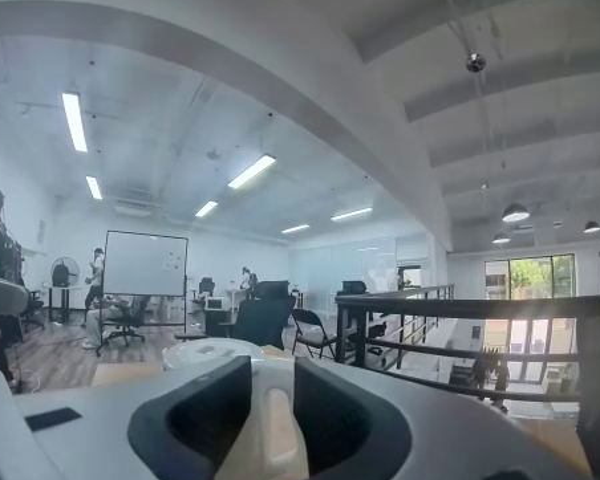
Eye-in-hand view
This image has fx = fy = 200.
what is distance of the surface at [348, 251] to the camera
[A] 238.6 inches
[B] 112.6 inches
[A]
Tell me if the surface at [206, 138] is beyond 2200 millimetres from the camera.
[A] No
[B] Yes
[B]
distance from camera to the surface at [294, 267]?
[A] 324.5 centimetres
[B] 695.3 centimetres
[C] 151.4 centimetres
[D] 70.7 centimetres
[B]
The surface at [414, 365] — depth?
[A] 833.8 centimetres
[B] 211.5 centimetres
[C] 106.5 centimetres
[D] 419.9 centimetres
[B]
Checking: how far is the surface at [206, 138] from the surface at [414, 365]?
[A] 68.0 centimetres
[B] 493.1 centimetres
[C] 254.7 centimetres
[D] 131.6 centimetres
[B]
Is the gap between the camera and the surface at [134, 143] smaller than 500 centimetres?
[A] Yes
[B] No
[A]
